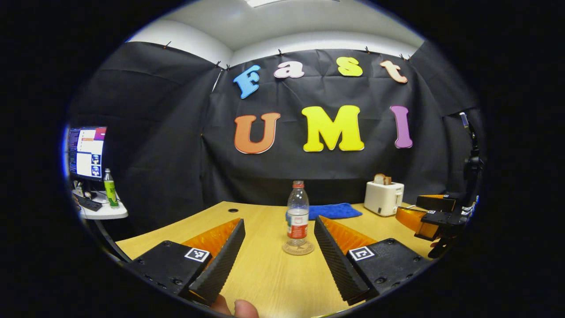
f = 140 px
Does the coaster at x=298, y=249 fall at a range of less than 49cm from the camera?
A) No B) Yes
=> B)
